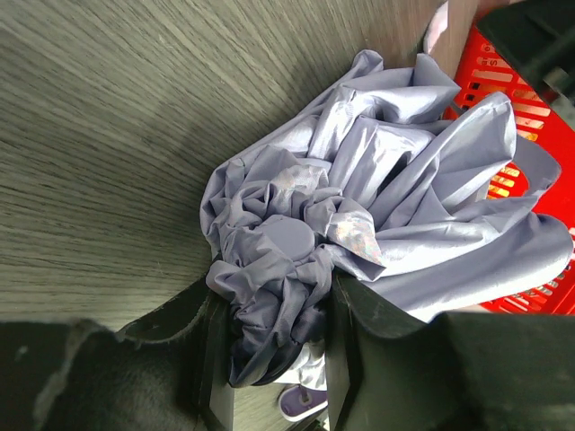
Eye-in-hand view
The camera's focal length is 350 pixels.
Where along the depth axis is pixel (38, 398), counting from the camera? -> 0.031 m
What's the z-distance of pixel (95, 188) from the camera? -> 0.103 m
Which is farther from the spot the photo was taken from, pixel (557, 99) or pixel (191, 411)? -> pixel (557, 99)
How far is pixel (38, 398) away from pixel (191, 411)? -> 0.047 m
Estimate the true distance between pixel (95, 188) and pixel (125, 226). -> 0.019 m
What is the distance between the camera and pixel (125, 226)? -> 0.118 m
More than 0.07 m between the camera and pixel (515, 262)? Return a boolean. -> true
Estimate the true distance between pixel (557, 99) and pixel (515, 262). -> 0.108 m
